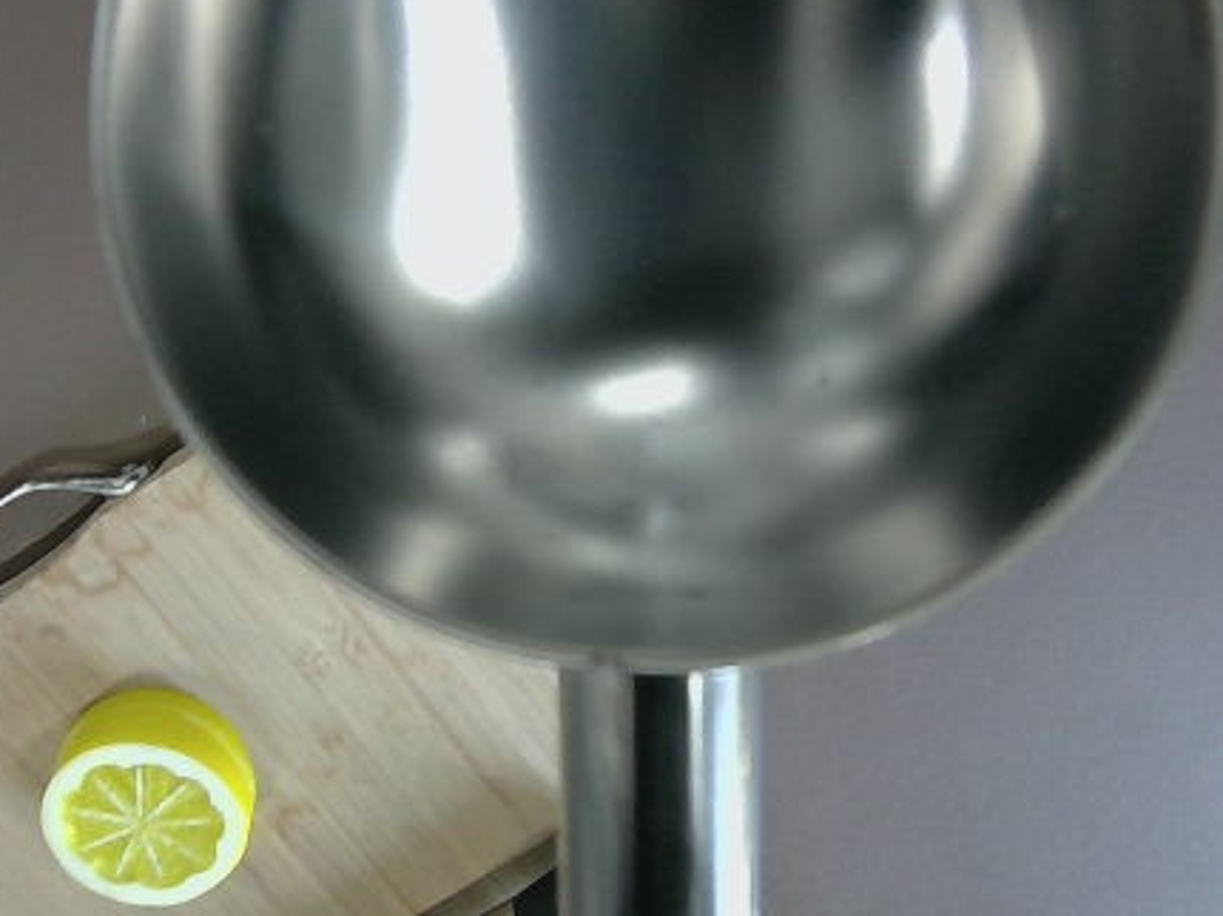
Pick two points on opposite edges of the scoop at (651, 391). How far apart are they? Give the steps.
Actual size ≈ 8.6 cm
Edge pixels: (169, 391), (1147, 391)
Apparent size = 1147 − 169 = 978 px
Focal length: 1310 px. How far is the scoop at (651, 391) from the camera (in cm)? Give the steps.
Depth = focal length × actual size / apparent size = 1310 × 8.6 / 978 = 11.5 cm
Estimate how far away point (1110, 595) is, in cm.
40.2
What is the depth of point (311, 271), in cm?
12.0
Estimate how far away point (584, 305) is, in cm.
11.9
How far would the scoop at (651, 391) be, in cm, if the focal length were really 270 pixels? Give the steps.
Depth = focal length × actual size / apparent size = 270 × 8.6 / 978 = 2.4 cm
